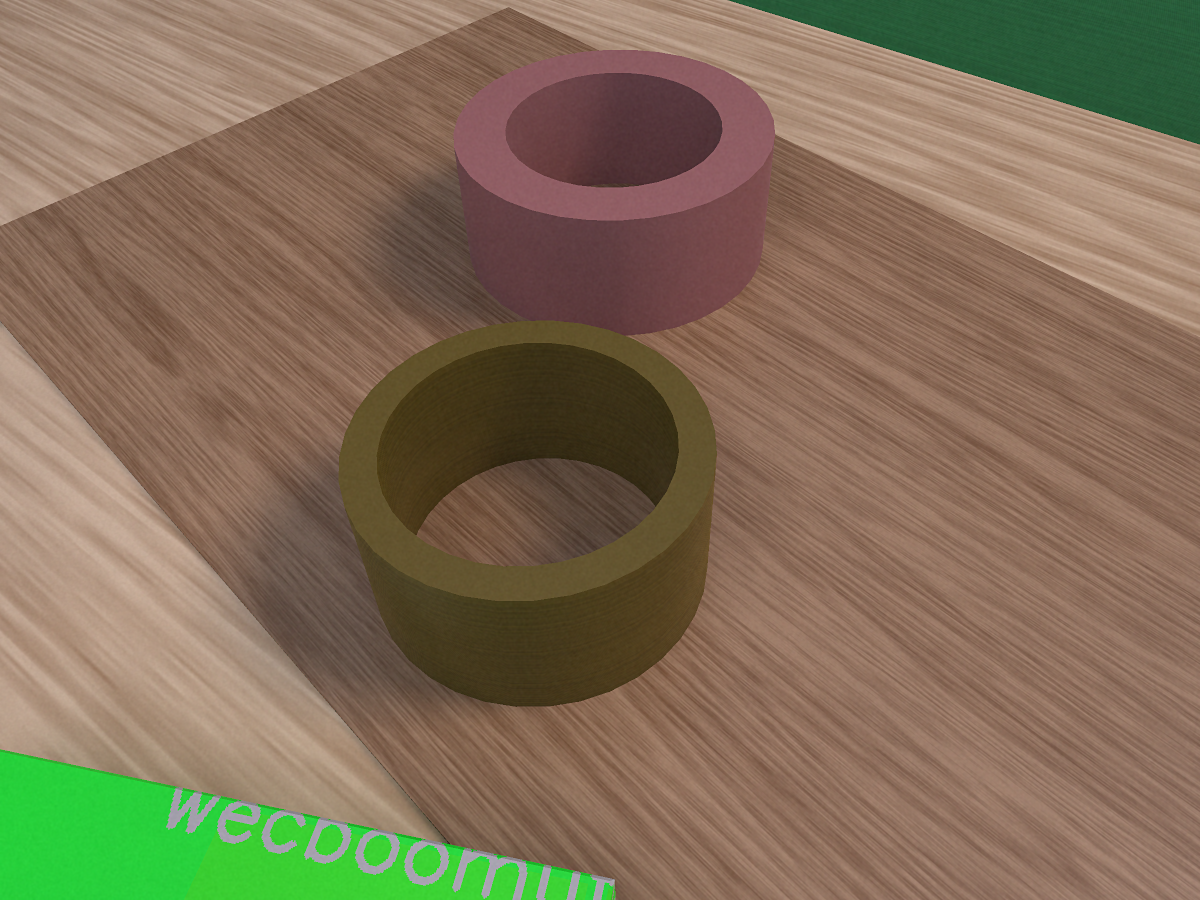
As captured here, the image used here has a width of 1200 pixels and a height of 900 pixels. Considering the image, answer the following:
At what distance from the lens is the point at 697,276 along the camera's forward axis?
34.7 centimetres

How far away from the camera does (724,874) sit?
0.233 meters

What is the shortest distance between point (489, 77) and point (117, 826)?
37.3 centimetres

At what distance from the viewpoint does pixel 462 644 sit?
0.245 m

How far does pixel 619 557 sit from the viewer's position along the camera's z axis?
0.234 m

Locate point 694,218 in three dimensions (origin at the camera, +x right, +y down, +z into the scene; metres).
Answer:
(0.030, -0.074, 0.329)

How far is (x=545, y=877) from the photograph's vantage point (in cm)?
20.4

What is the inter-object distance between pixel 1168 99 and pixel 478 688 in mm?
675

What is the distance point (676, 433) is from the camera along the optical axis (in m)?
0.262

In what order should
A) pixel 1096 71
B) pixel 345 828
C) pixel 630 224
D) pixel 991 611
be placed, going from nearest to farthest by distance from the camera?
pixel 345 828
pixel 991 611
pixel 630 224
pixel 1096 71

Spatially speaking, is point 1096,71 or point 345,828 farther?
point 1096,71

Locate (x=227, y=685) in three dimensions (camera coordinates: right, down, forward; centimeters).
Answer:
(-9.8, 6.2, 27.1)

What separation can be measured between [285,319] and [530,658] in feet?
0.603

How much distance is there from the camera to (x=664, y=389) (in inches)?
10.65

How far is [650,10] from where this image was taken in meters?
0.528

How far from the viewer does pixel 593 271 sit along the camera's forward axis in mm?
337

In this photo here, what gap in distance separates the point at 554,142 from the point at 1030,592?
9.40 inches

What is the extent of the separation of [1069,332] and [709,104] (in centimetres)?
14.9

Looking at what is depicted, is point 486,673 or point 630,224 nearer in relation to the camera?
point 486,673

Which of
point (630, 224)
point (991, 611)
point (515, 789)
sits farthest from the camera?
point (630, 224)

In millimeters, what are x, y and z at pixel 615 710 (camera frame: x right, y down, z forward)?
(4, 66, 261)

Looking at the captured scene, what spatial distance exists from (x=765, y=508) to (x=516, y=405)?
0.080 m

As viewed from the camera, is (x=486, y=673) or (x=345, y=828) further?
(x=486, y=673)
